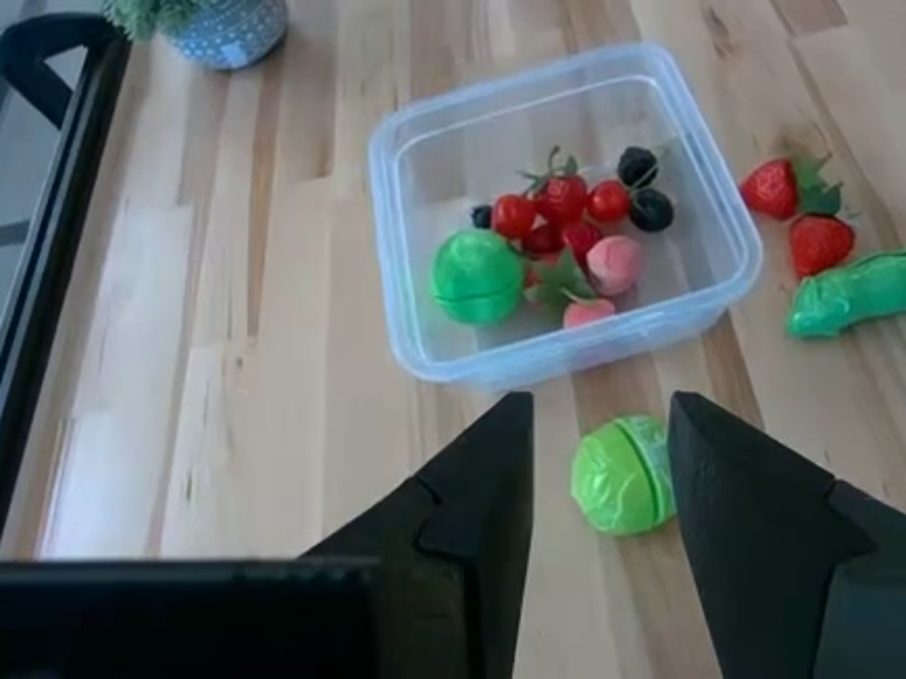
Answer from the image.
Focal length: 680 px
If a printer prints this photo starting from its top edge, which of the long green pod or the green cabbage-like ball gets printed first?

the long green pod

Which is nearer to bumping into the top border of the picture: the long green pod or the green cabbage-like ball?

the long green pod

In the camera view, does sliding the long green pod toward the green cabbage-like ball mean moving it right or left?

left

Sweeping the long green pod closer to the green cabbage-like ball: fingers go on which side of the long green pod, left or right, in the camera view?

right

